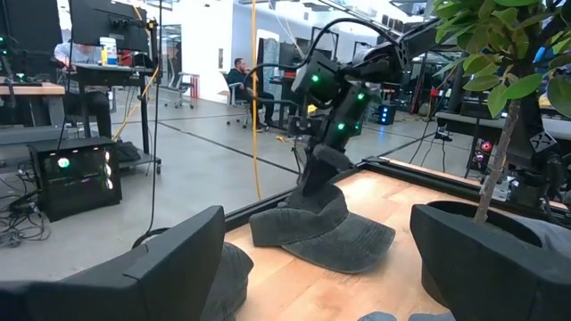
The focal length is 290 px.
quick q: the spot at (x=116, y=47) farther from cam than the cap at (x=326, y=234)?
yes
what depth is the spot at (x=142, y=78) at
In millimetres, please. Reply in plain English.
The spot at (x=142, y=78) appears at a camera distance of 2288 millimetres.
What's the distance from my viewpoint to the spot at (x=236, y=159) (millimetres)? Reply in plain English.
The distance from the camera to the spot at (x=236, y=159) is 3316 millimetres.
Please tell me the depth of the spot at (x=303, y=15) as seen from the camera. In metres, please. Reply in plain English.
The distance between the lens and the spot at (x=303, y=15) is 5.185 metres.
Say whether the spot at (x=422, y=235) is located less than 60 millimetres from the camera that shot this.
no
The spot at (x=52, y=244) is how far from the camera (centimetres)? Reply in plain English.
The spot at (x=52, y=244) has a depth from the camera of 162.1 centimetres.
